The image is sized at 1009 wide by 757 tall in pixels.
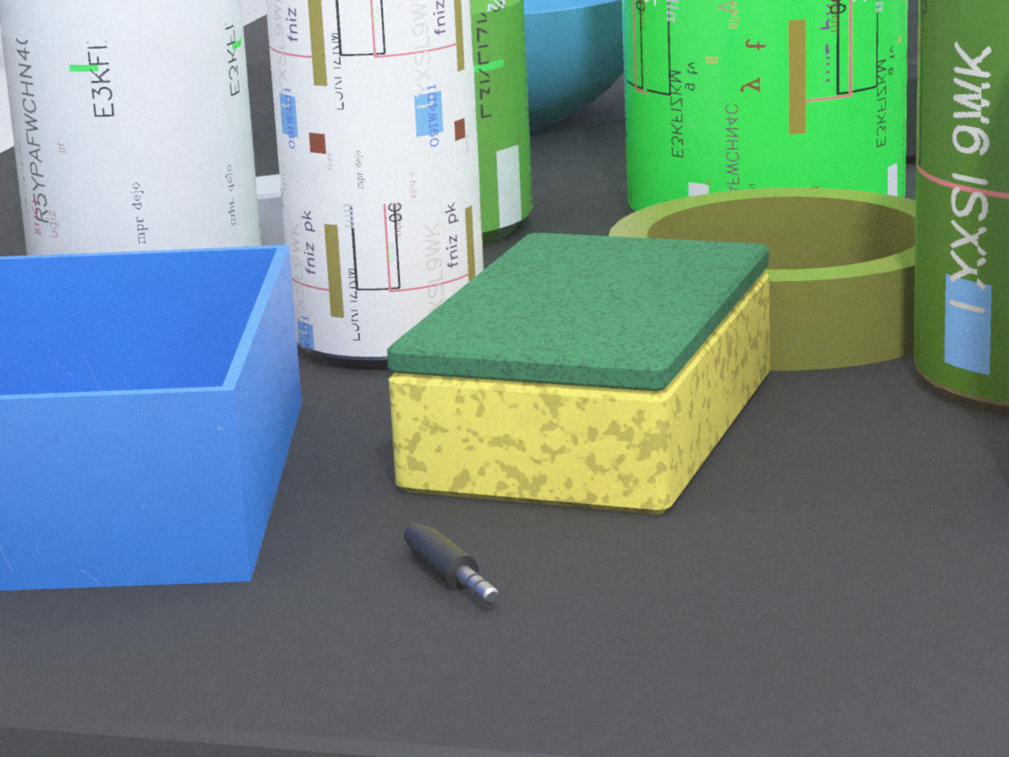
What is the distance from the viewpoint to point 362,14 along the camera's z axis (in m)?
0.565

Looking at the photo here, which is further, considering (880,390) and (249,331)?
(880,390)

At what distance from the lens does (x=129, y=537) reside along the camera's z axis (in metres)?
0.468

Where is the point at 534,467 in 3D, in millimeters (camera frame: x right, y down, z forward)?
(7, 20, 499)

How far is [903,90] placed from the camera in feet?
2.307

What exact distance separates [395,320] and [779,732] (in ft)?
0.727

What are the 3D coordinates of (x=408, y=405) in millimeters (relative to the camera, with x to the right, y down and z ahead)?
(-22, 6, 505)

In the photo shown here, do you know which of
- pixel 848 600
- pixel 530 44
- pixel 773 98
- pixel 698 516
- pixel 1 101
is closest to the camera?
pixel 848 600

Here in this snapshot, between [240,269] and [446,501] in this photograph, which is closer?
[446,501]

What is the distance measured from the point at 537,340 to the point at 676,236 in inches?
6.08

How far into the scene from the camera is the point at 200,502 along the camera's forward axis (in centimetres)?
46.5

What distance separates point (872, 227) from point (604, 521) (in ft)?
0.626

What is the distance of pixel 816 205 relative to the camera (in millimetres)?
655

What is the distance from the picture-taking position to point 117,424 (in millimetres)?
460

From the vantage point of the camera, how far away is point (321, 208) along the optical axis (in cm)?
58.5

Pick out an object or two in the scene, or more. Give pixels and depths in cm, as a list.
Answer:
- plug [448,561]: 46.0 cm

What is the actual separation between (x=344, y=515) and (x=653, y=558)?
2.91 inches

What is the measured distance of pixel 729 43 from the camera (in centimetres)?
67.2
